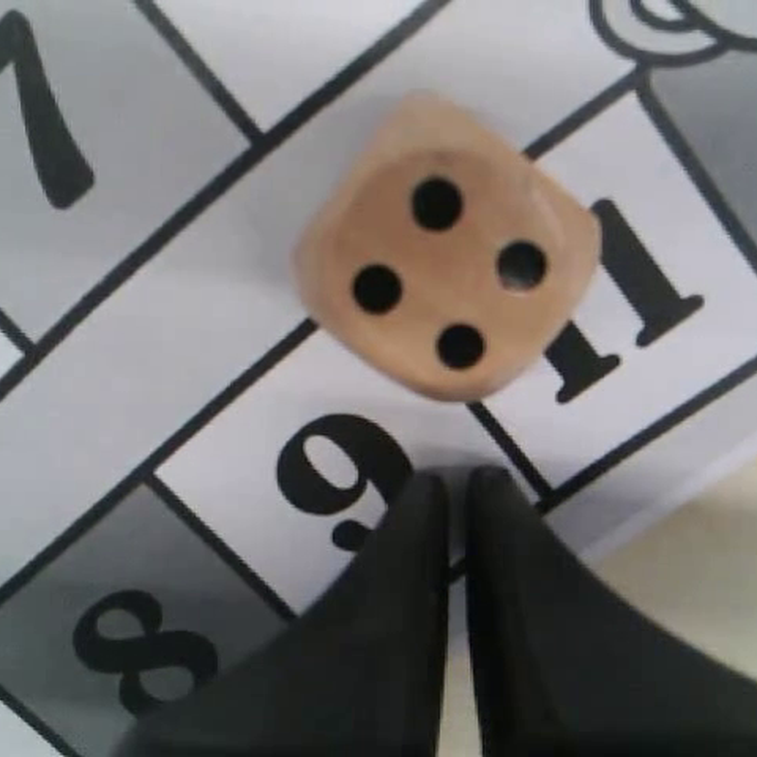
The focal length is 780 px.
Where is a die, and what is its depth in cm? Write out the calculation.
Pixel: (447, 261)
Edge pixels: (342, 182), (553, 336)
Apparent size = √((553 − 342)² + (336 − 182)²) = 261 px
Physical size ≈ 2.9 cm
Depth = focal length × physical size / apparent size = 780 × 2.9 / 261 = 8.7 cm
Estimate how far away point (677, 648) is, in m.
0.07
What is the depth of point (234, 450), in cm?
12.2
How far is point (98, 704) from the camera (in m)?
0.13
